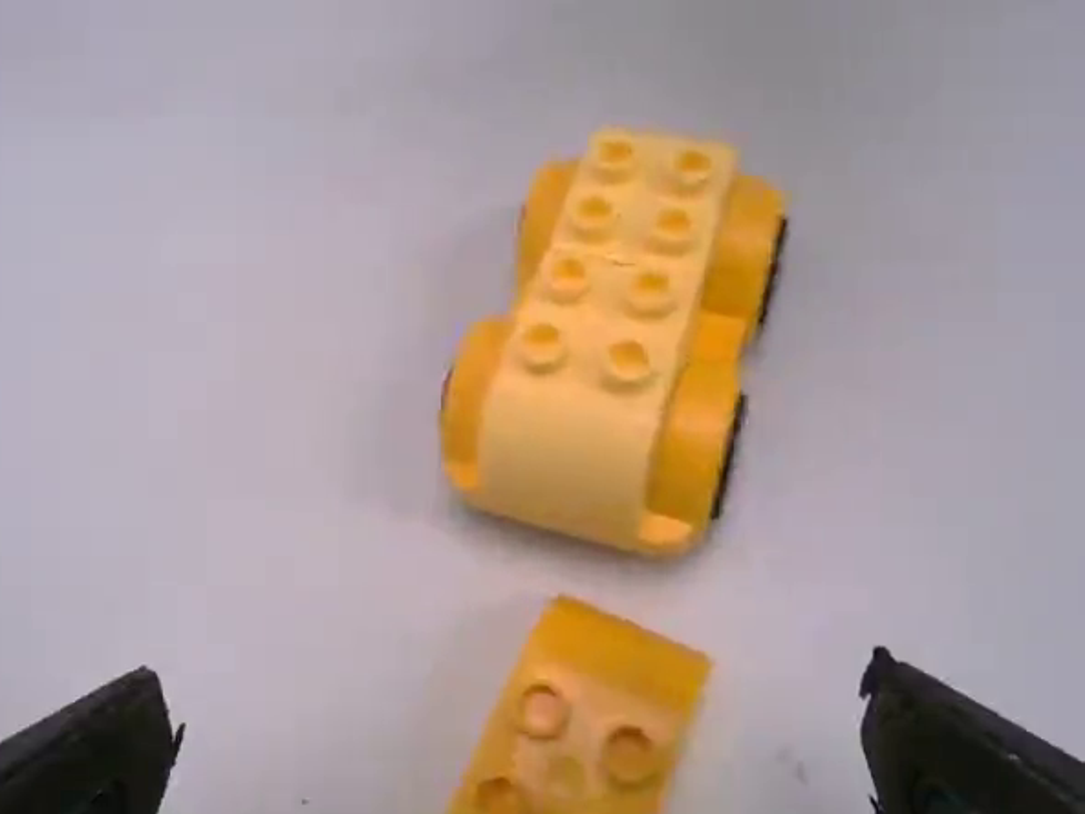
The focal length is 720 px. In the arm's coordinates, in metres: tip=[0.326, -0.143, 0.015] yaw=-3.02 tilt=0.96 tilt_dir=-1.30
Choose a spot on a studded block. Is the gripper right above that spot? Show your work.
Studded block: pixel (568, 758)
Going straight down, the gripper lands at: (557, 732)
Offset right in the image ≈ 0.002 m
Offset up in the image ≈ -0.004 m
Image right, in the arm's axes = (cos(yaw), sin(yaw)) = (cos(-3.02), sin(-3.02)) = (-0.993, -0.121)
Image up, in the arm's axes = (-sin(yaw), cos(yaw)) = (0.121, -0.993)
Move = offset right × image right + offset up × image up = 0.002 × (-0.993, -0.121) + (-0.004) × (0.121, -0.993) = (-0.002, 0.004) m
Target = tip + move = (0.326, -0.143) + (-0.002, 0.004) = (0.324, -0.139) m
Distance to move = √((-0.002)² + 0.004²) = 0.004 m
Lined up (within 0.02 m)? 0.004 < 0.02, so yes
